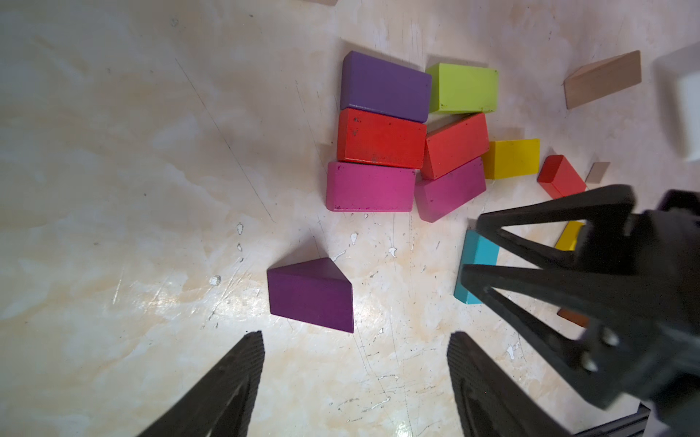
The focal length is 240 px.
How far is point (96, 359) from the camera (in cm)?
12.6
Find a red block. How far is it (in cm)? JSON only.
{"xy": [380, 140], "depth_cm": 15.9}
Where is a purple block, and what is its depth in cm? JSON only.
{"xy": [385, 88], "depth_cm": 15.5}
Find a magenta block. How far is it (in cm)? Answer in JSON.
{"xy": [446, 193], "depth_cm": 18.7}
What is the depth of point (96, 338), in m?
0.12
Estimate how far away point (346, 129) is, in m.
0.15
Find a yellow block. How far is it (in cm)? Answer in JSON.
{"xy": [511, 158], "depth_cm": 21.2}
